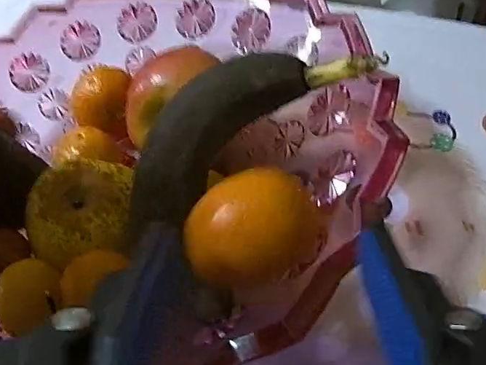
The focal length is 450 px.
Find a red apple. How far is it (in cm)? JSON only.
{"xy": [158, 79], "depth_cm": 22.7}
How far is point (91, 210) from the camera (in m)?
0.177
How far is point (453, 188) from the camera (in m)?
0.241
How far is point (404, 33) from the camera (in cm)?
33.7
